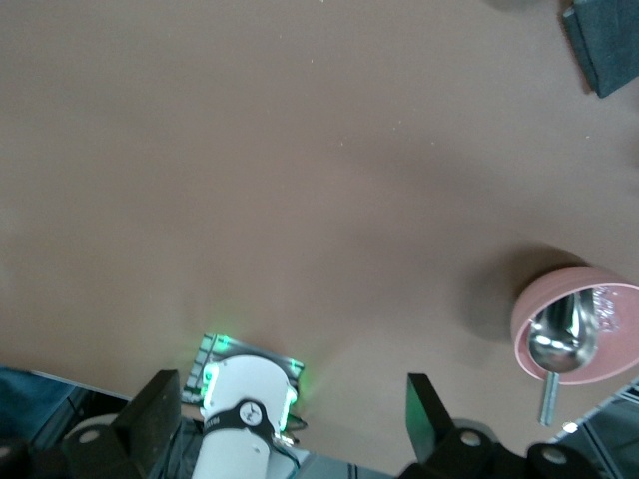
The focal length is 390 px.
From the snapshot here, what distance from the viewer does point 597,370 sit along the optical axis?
595 millimetres

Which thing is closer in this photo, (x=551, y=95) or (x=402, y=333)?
(x=551, y=95)

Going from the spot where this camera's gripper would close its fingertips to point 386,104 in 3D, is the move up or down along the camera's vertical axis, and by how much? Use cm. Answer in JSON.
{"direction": "up", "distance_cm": 23.1}

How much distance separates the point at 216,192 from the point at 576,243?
0.539 m

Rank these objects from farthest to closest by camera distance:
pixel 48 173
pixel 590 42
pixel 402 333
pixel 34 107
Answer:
pixel 402 333 > pixel 48 173 > pixel 34 107 > pixel 590 42

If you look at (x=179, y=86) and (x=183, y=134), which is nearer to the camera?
(x=179, y=86)

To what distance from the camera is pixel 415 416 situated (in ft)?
0.433

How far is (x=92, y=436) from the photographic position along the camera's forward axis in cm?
10.4

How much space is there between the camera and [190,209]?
57.1cm

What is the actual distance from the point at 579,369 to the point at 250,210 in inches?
22.43

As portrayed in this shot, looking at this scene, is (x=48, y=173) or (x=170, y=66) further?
(x=48, y=173)

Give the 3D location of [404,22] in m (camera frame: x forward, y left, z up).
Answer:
(0.435, -0.094, 0.248)

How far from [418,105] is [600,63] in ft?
0.655

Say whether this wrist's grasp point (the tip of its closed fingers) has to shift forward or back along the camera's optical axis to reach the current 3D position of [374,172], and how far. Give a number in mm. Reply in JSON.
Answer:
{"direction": "forward", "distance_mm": 366}

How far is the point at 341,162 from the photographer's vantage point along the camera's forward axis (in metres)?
0.524

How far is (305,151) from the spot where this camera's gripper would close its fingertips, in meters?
0.398

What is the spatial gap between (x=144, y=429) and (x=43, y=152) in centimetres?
56.1

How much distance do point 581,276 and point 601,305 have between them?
11.1cm

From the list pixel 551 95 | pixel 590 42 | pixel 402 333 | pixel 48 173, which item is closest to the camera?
pixel 590 42

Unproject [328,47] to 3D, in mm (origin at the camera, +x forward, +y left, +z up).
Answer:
(452, -8, 228)

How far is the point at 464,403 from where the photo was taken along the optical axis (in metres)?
0.774

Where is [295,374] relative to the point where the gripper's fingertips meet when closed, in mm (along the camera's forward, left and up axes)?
(585, 42, -200)

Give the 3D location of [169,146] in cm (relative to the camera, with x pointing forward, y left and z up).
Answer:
(52.2, 20.7, 12.9)

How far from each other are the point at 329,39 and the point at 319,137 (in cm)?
11.6

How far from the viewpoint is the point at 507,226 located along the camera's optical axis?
563 mm

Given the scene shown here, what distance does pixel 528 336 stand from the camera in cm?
57.3

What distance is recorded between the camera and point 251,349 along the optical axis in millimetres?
719
